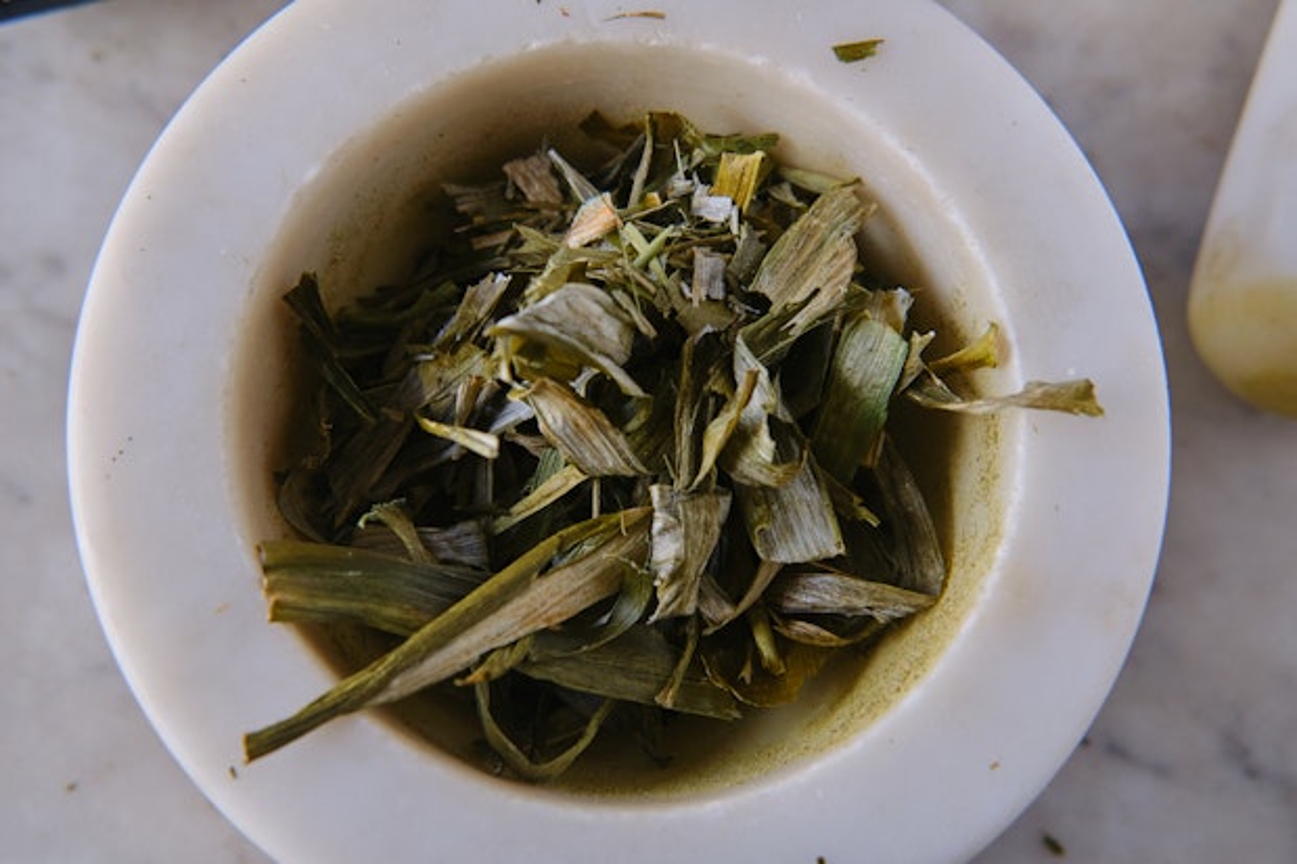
what is distance of the bowl interior to the camera
Roughly 24.0 centimetres.
Does a 5 centimetres opening suffice to grasp the bowl interior across its width? Write 1 for yes and 0 for no.
0
